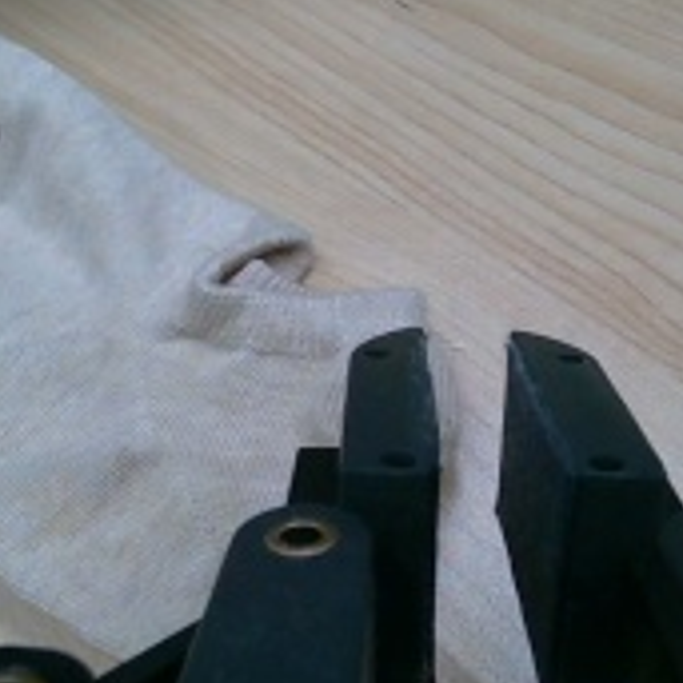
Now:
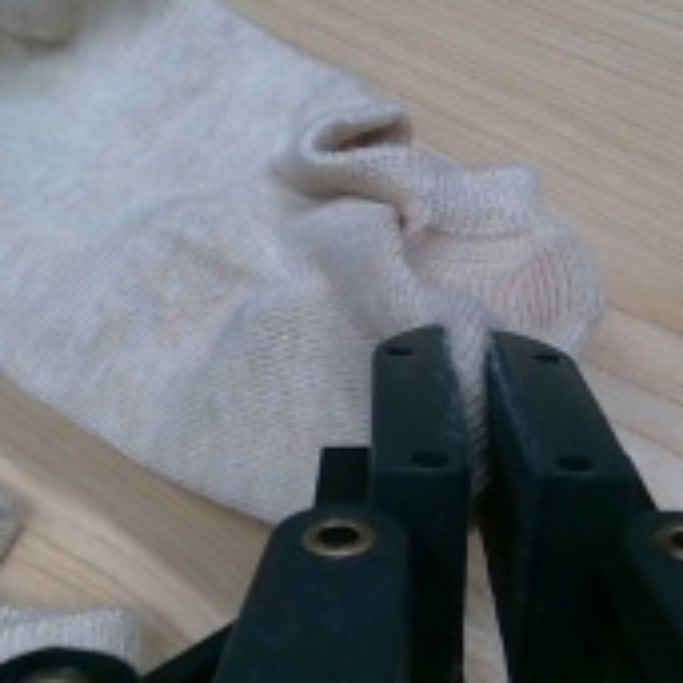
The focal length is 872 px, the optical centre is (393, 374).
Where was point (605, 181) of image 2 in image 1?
out of view
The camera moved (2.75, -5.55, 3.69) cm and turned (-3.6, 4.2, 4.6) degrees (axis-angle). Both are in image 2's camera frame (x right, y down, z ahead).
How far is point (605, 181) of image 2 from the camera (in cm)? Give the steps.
Same point in image 1: out of view, so can't triangulate
Depth: about 18.0 cm
